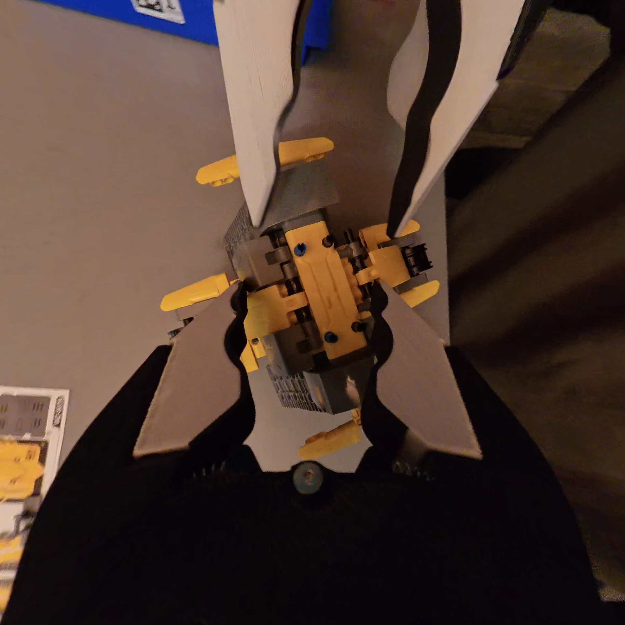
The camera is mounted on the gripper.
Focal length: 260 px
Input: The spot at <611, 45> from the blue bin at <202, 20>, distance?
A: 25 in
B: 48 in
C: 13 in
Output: C: 13 in
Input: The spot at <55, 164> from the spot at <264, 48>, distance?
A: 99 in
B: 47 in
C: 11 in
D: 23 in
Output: C: 11 in
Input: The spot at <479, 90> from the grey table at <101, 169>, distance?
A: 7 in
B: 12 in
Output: B: 12 in
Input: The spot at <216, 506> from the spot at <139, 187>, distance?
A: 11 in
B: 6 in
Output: A: 11 in
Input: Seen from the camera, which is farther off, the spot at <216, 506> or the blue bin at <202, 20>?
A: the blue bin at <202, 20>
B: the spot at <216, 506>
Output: A: the blue bin at <202, 20>
